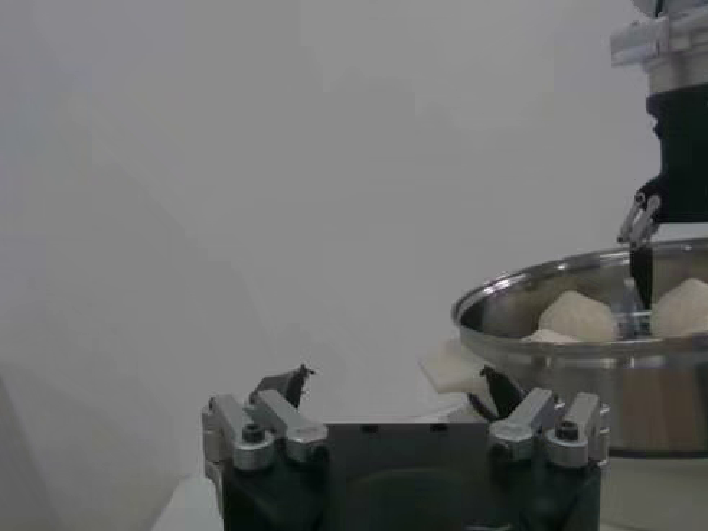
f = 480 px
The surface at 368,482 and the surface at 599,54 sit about 74.5 centimetres from each other.
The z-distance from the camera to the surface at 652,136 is 69.7 centimetres.
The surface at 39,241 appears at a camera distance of 65.8 centimetres.
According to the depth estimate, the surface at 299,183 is 67.2 centimetres from the camera.
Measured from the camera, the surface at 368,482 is 13.8 centimetres away.
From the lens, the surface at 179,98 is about 64.7 centimetres away.
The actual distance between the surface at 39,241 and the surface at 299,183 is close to 36.1 centimetres.
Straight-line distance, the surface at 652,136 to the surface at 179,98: 69.0 centimetres.
